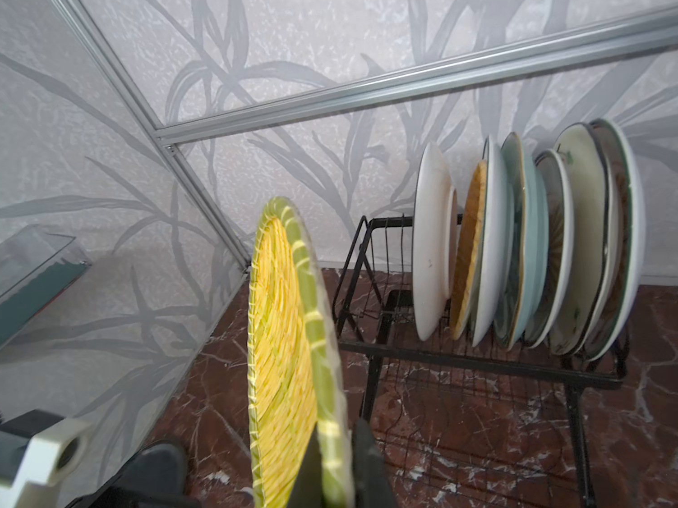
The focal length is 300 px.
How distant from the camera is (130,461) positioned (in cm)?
58.7

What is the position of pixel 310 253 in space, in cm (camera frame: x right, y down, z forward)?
(-0.8, 0.0, 8.8)

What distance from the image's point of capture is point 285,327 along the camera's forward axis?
0.547ft

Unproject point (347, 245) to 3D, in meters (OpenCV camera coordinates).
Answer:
(0.020, -0.020, 0.786)

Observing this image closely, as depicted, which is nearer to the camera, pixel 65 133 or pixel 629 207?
pixel 629 207

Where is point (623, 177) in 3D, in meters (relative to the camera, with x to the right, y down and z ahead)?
(0.188, -0.047, 0.202)

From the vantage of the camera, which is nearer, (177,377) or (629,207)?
(629,207)

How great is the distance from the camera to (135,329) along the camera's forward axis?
0.695m

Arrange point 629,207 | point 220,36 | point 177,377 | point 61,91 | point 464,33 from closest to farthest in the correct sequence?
point 629,207, point 464,33, point 220,36, point 61,91, point 177,377

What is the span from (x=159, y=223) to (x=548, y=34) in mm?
806

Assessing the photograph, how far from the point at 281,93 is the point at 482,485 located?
669mm

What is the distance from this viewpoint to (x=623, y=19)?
340mm

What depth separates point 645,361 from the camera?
0.456m

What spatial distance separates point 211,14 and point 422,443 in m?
0.735

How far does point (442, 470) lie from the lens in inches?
17.44

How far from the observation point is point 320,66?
0.510 meters

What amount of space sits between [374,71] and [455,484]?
590mm

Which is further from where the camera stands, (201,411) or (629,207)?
(201,411)

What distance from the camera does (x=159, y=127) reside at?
2.304ft

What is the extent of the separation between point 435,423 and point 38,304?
25.36 inches

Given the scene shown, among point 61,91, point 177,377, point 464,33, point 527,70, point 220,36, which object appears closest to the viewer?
point 527,70

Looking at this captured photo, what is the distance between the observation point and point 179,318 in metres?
0.791

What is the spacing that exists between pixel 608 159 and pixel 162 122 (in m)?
0.803
